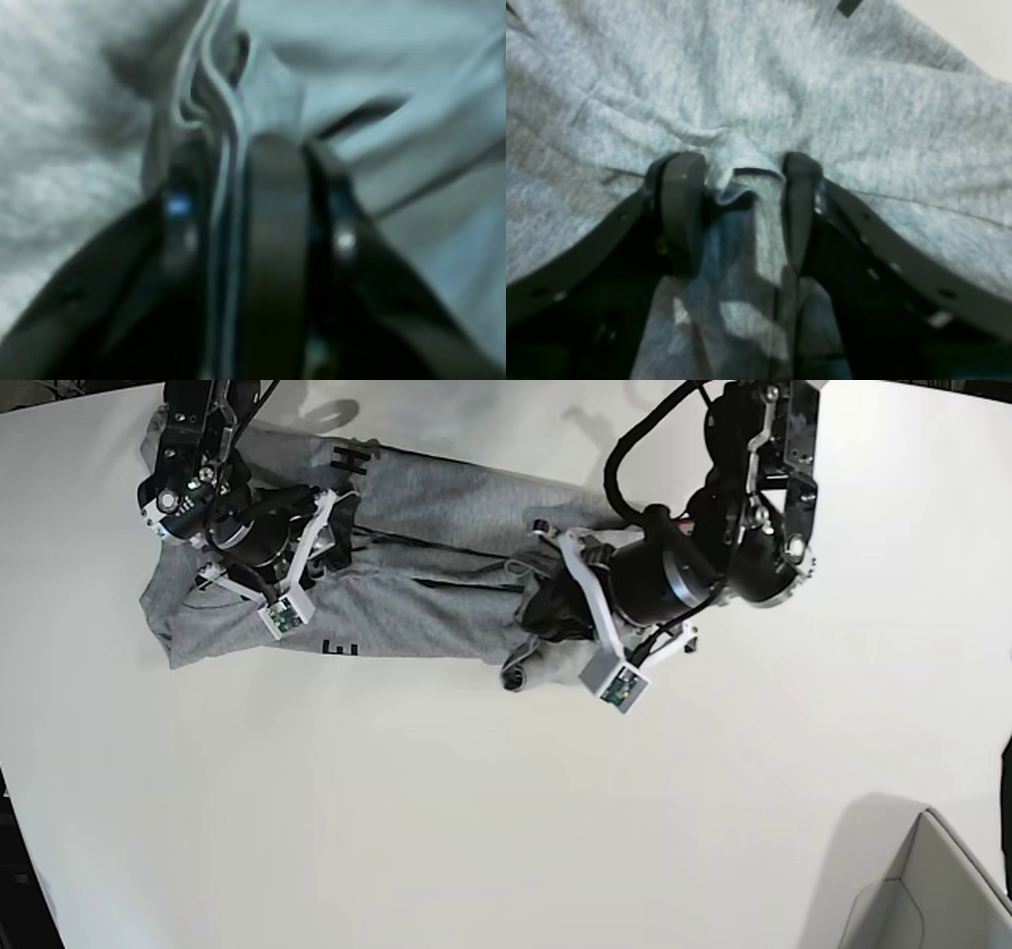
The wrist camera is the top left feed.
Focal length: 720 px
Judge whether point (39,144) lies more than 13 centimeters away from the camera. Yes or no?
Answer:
Yes.
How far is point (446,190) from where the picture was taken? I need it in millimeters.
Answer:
264
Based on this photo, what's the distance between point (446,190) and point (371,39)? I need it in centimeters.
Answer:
6.2
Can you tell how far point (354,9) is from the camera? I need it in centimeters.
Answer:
26.9
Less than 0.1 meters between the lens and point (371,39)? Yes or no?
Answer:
No.
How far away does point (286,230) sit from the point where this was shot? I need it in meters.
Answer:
0.096
